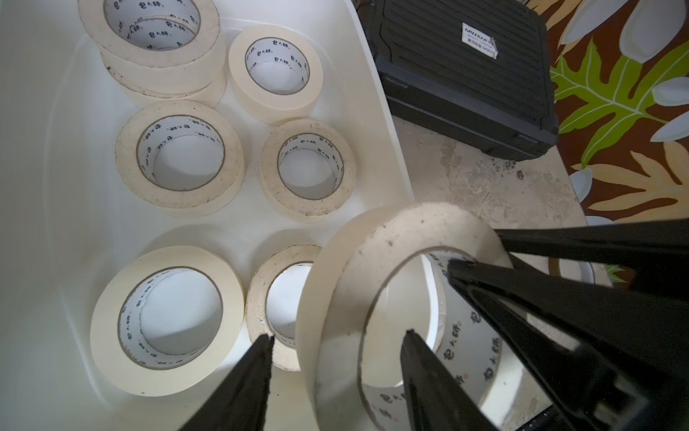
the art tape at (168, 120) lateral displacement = left: 18 centimeters
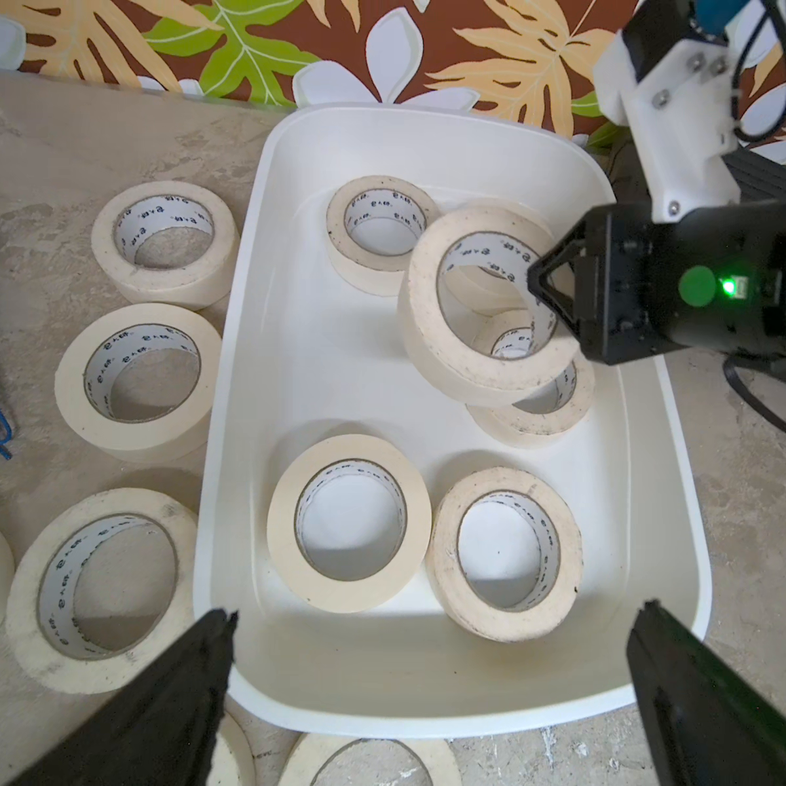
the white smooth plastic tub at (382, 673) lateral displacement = left: 4 centimeters
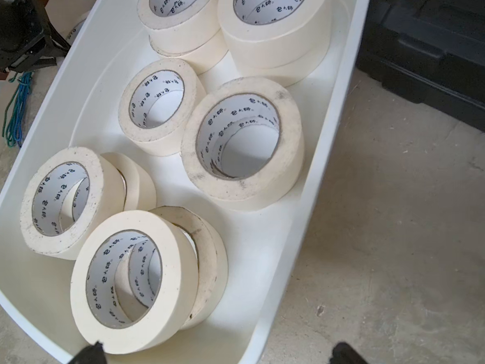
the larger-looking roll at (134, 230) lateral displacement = left: 8 centimeters
